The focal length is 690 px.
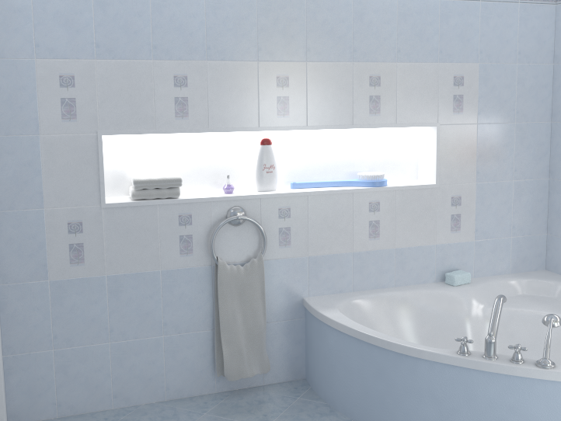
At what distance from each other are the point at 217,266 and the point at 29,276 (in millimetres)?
859

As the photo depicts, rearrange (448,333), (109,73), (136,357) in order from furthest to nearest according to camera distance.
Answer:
(448,333) > (136,357) > (109,73)

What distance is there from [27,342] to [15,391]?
0.23 m

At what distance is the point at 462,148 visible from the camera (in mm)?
3785

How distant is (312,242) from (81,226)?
115cm

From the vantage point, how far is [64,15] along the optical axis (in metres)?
3.06

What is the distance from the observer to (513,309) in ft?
12.0

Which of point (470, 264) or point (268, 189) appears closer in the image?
point (268, 189)

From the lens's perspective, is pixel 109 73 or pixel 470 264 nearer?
pixel 109 73

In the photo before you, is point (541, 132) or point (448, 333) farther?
point (541, 132)

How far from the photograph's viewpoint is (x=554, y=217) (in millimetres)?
3977

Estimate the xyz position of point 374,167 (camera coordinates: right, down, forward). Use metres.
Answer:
(0.53, -0.24, 3.85)

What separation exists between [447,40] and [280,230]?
1363mm

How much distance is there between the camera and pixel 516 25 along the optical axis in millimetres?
3769

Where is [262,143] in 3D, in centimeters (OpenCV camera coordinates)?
(-9, -34, 353)

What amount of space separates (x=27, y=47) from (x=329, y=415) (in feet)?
7.08

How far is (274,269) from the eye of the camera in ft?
11.7

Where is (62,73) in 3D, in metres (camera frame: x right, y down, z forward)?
(-0.97, -0.61, 3.10)

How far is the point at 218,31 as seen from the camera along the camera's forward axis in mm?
3278

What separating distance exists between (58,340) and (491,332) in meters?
1.95

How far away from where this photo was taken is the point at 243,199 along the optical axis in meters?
3.44

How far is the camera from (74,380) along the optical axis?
10.9 ft

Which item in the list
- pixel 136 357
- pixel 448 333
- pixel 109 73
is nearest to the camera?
pixel 109 73
